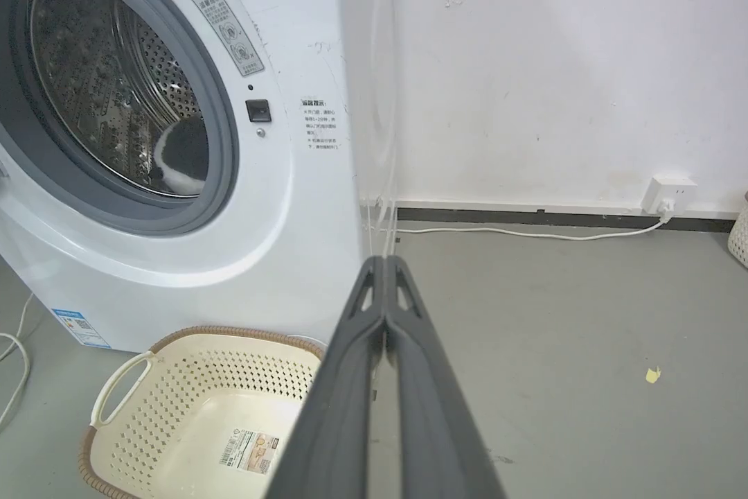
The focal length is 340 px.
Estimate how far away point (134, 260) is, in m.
0.505
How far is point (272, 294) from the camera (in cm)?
47.3
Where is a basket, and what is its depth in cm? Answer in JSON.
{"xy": [188, 441], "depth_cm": 53.8}
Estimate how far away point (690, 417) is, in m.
0.529
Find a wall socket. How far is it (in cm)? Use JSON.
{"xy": [672, 188], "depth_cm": 80.1}
